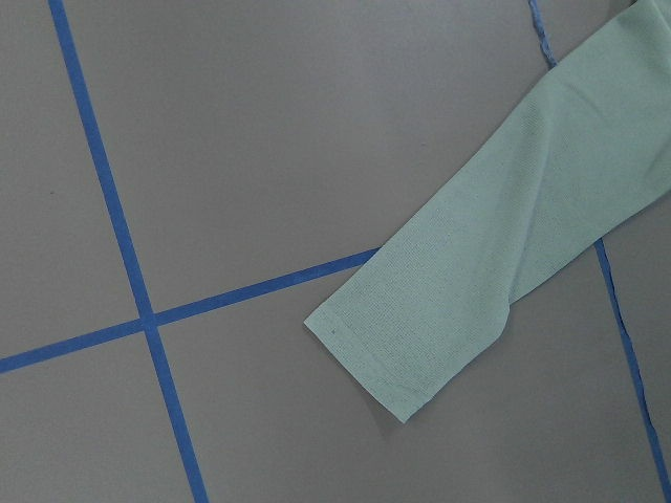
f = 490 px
Camera distance of the spot at pixel (361, 364)?
A) 40.0 cm B) 20.7 cm
A
Am I right that the spot at pixel (531, 291) is closer to the camera than the spot at pixel (144, 333), or not?
A) No B) Yes
A
I'd like the distance from the camera to the spot at pixel (388, 255).
A) 41.0 cm B) 174.7 cm C) 84.6 cm D) 19.9 cm
A
If I'm looking through this camera, how far away is the spot at pixel (602, 239)?
A) 45.4 cm B) 28.6 cm
A
Is the spot at pixel (406, 486) at less than 80 cm from the camera?
A) No B) Yes
B
I need to know: is the spot at pixel (304, 223) over 28 cm from the camera?
A) Yes B) No
A
